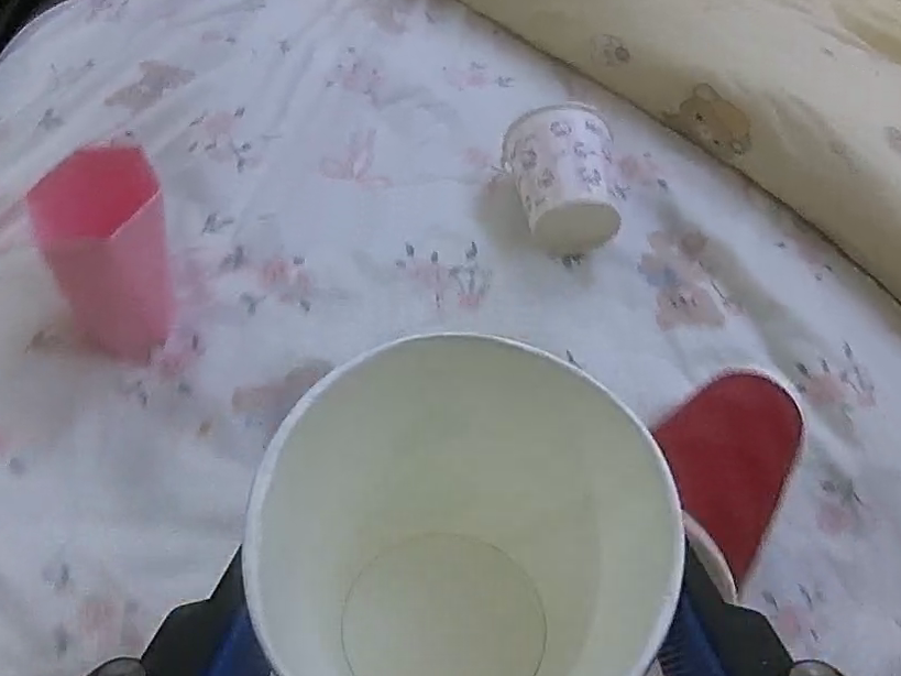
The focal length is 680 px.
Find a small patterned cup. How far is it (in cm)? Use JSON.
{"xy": [563, 188], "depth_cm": 36.4}
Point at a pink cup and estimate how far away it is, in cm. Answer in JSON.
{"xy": [105, 249], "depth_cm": 24.9}
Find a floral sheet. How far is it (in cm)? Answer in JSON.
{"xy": [297, 128], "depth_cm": 41.6}
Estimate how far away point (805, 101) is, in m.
0.401
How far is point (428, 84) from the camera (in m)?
0.465
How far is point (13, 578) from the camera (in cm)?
23.7
